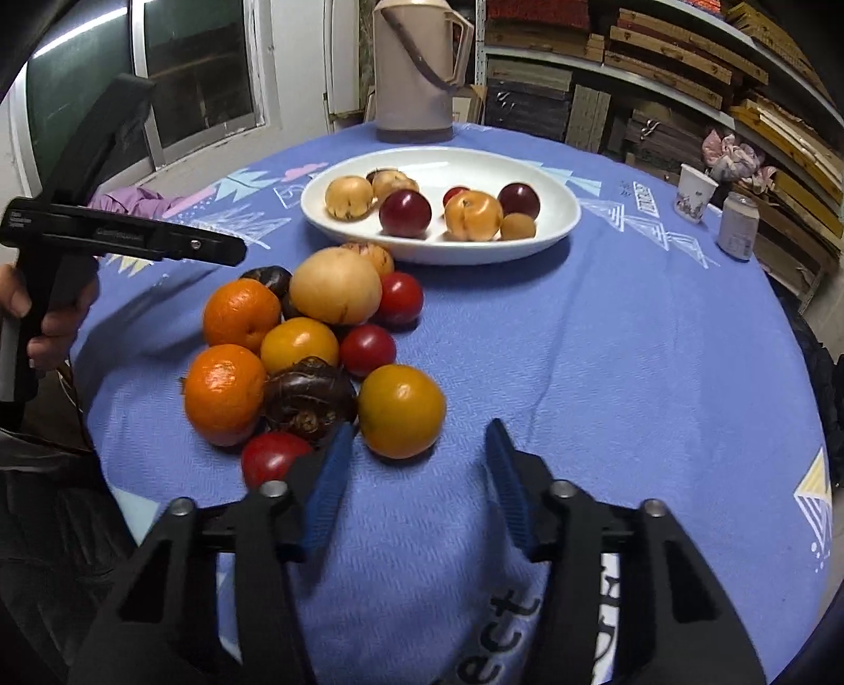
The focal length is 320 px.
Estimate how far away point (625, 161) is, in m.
1.002
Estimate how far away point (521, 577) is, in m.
0.097
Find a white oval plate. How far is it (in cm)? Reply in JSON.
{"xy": [559, 208], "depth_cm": 26.5}
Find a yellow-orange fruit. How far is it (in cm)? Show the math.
Location: (402, 410)
Edge pixels: (401, 364), (401, 460)
Size in pixels = 460 - 364 = 96 px
Actual size ≈ 3.9 cm
Depth = focal length · actual size / size in pixels = 320 · 3.9 / 96 = 13.0 cm
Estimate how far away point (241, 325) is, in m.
0.148
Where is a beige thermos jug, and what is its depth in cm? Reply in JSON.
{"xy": [417, 69], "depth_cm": 41.1}
